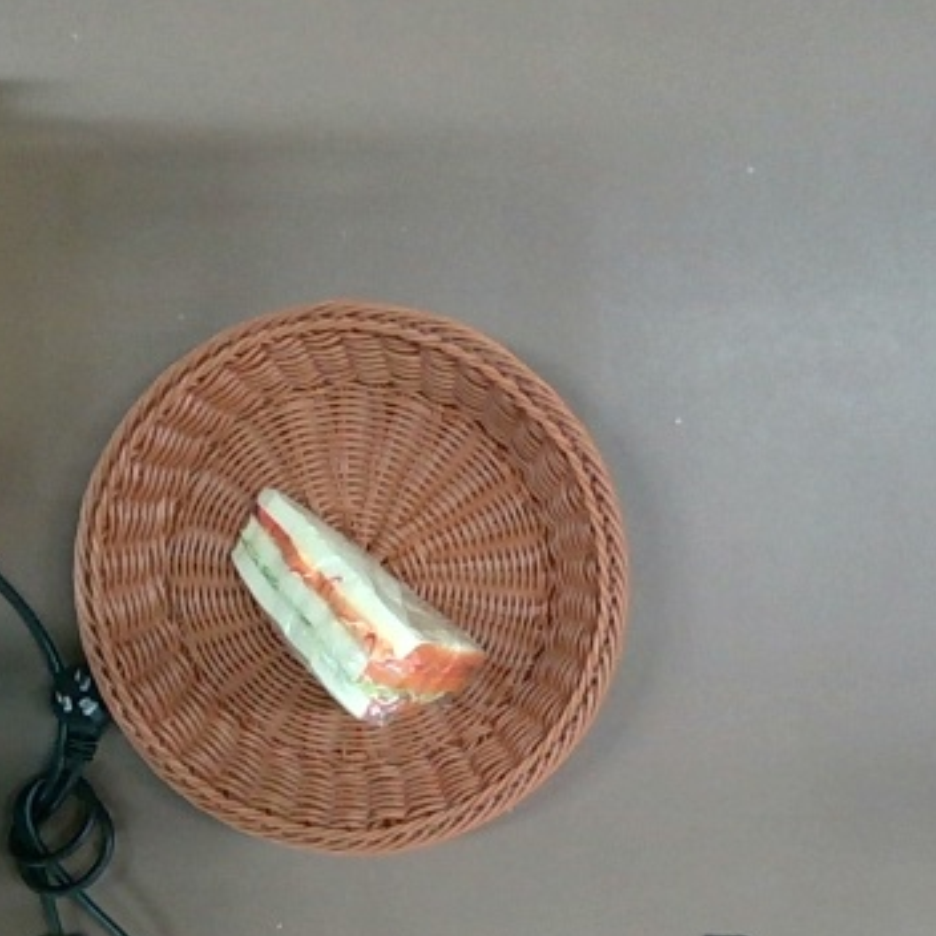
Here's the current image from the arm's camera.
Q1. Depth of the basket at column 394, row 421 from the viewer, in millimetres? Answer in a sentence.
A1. From the viewpoint of this photo, the basket at column 394, row 421 is 569 millimetres away.

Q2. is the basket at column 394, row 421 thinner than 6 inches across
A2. No

